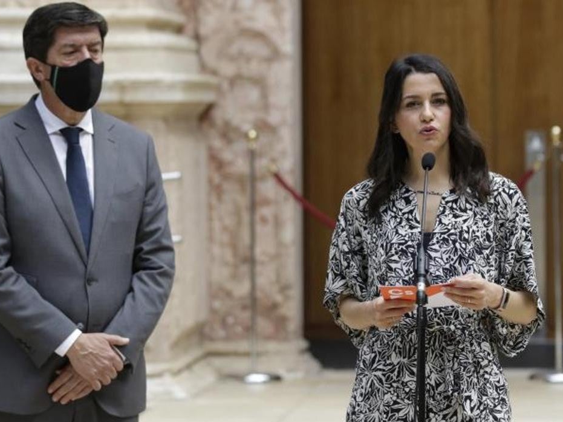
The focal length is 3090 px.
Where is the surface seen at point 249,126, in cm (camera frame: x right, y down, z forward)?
(-20, -54, 1953)

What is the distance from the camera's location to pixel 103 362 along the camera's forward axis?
29.7 feet

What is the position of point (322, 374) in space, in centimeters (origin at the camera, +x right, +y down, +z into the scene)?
(26, 104, 1956)

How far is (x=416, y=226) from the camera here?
8.52m

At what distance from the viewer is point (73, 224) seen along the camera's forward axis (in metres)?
9.22

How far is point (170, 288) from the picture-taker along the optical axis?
980 centimetres

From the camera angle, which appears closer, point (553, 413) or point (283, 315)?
point (553, 413)

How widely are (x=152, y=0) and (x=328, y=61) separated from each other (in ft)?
10.4

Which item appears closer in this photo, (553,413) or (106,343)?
(106,343)

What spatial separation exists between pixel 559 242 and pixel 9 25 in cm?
373

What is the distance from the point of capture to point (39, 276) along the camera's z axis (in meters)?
9.22

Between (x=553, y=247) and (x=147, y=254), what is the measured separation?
11.7m

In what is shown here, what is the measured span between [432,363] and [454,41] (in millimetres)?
12980

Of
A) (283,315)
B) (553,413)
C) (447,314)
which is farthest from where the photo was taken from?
(283,315)

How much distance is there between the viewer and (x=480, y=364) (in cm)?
842

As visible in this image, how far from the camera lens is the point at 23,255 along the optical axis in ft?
30.3

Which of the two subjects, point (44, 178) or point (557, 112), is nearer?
point (44, 178)

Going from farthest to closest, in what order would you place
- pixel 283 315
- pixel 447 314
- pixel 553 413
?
pixel 283 315
pixel 553 413
pixel 447 314

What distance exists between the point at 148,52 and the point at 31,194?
29.0 ft

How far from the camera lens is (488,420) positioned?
27.3ft

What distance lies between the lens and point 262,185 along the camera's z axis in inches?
769

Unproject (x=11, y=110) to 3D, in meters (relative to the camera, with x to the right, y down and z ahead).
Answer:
(-1.53, -0.57, 17.48)

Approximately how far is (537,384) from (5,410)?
9726mm
